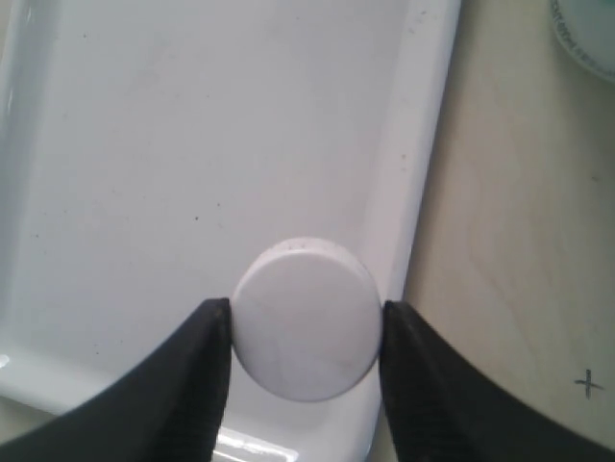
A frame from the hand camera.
Where along the depth axis is the white tray at (x=192, y=144), counting from the camera? Reply in plain English.

Its depth is about 8.0 in.

Taking depth into account, what's the distance between the white bottle cap at (x=306, y=320) and the white tray at (x=192, y=144)? Reply in plain English.

I'd say 4.7 in.

Is it the white bottle cap at (x=306, y=320) or the spot at (x=571, y=87) that's farther from the camera? Reply in plain English.

The spot at (x=571, y=87), it's more distant.

How do the spot at (x=168, y=397) and the spot at (x=538, y=269) compare, which is closer to the camera? Reply in plain English.

The spot at (x=168, y=397) is nearer.

Can you tell me which is farther away, the spot at (x=439, y=223) or the spot at (x=352, y=439)? Reply in plain English.

The spot at (x=439, y=223) is more distant.

Distance of the spot at (x=376, y=138) from the lens? Reply in plain English.

Around 7.3 in.

